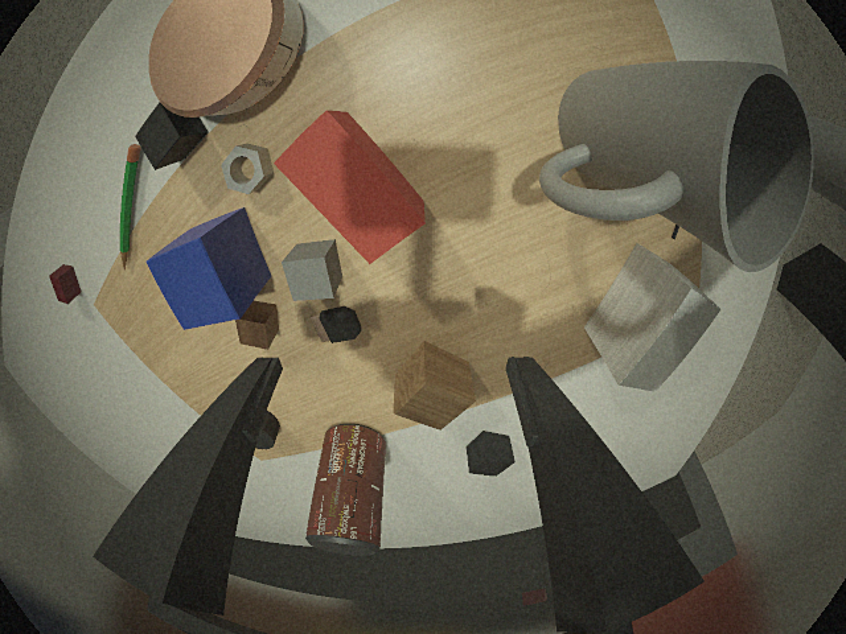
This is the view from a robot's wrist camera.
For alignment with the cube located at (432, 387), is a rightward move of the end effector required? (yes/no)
Yes.
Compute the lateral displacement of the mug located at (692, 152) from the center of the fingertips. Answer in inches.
Right 3.5in.
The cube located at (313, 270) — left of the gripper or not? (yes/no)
Yes.
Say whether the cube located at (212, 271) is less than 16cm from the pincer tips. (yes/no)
Yes.
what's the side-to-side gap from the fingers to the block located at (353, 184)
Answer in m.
Left 0.017m.
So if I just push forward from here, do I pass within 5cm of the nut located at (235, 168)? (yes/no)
No.
